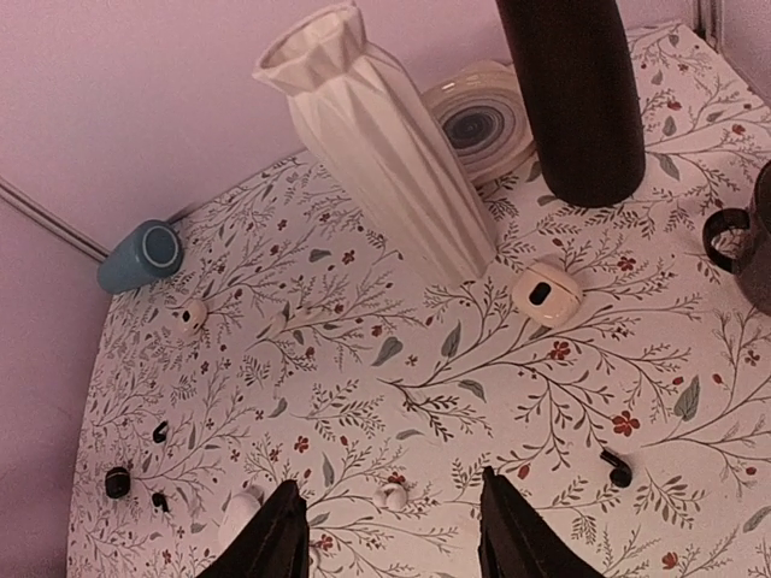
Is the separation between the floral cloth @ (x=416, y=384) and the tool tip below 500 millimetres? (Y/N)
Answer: Y
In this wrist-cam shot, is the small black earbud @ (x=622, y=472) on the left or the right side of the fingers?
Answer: right
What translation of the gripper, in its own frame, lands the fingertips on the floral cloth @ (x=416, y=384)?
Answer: right: 24 millimetres, then down: 130 millimetres, then forward: 207 millimetres
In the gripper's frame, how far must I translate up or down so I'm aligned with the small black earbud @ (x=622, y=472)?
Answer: down: 119 millimetres
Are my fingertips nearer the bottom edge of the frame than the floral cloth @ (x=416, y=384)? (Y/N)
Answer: Y
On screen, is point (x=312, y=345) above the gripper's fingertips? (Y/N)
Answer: Y
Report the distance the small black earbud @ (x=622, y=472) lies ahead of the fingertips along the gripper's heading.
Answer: about 86 millimetres
